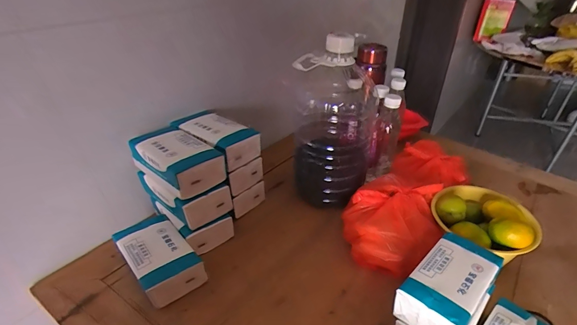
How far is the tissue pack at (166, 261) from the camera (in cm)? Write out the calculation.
Edge pixels: (140, 221), (184, 296)
True size ≈ 14.7 cm
Size in the image = √((184 - 140)² + (296 - 221)²) = 87 px
Focal length ≈ 320 px
Distance from the camera = focal length · true size / size in the image = 320 · 14.7 / 87 = 54.1 cm
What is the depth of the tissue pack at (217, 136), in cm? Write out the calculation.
Edge pixels: (171, 123), (260, 154)
True size ≈ 18.6 cm
Size in the image = √((260 - 171)² + (154 - 123)²) = 94 px
Distance from the camera = focal length · true size / size in the image = 320 · 18.6 / 94 = 63.3 cm
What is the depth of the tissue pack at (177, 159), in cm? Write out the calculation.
Edge pixels: (143, 134), (214, 187)
True size ≈ 15.5 cm
Size in the image = √((214 - 143)² + (187 - 134)²) = 89 px
Distance from the camera = focal length · true size / size in the image = 320 · 15.5 / 89 = 55.7 cm
